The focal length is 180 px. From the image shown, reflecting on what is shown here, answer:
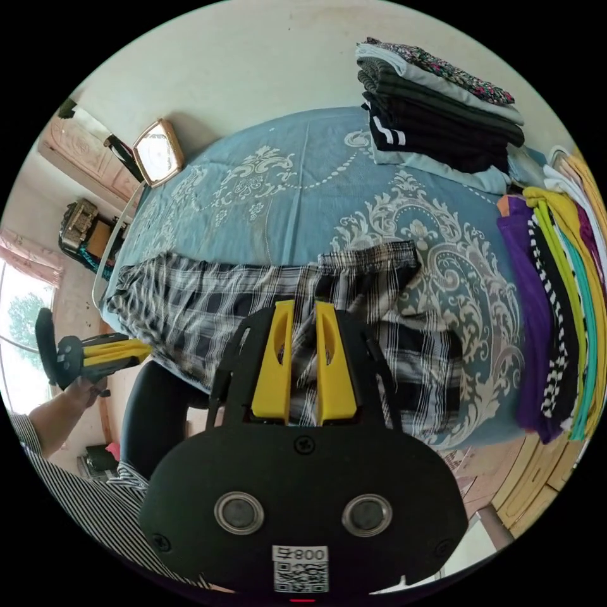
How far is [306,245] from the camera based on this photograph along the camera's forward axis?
1.154 ft

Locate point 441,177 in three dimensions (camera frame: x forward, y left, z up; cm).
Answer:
(28.7, -33.3, 32.2)

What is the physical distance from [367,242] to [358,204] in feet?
0.331

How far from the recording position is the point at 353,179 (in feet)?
1.164

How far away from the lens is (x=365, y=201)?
33.3 cm

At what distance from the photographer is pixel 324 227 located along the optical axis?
1.145ft

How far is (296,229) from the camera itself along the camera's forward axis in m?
0.368

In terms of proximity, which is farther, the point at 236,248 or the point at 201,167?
the point at 201,167

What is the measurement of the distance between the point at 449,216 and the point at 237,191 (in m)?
0.588

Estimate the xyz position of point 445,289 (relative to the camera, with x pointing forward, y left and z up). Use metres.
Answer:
(0.250, -0.239, 0.031)

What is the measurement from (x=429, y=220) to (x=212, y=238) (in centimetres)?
54.9

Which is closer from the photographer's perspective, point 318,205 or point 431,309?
point 431,309

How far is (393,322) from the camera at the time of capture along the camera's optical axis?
25.2 centimetres

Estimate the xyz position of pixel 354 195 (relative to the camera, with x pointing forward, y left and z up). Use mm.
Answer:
(344, -107, 251)

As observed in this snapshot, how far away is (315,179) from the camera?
0.388 meters

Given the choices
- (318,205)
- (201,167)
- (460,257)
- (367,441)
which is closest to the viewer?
(367,441)

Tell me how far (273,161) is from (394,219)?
437 millimetres

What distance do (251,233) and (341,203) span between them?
226mm

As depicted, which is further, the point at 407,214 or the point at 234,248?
the point at 234,248

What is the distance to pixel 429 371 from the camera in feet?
0.711

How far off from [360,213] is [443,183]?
242 millimetres

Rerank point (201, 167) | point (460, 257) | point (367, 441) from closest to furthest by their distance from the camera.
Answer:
point (367, 441) → point (460, 257) → point (201, 167)

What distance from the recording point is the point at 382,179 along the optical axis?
33.3 cm
